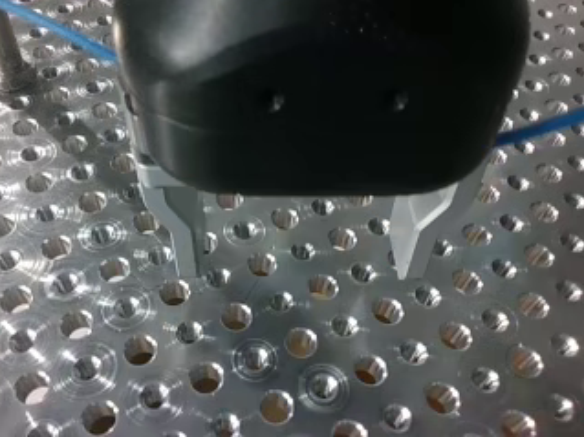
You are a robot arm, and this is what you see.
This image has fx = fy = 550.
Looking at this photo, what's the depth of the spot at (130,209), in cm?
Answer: 18.0 centimetres.
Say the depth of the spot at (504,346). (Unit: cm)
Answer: It's about 16.3 centimetres away.
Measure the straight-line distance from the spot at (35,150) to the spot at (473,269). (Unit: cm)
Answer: Looks like 15.3 centimetres.
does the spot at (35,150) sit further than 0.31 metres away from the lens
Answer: No
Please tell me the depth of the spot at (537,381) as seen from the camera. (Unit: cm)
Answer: It's roughly 15.8 centimetres from the lens.
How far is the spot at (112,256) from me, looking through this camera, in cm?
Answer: Roughly 16.8 centimetres.
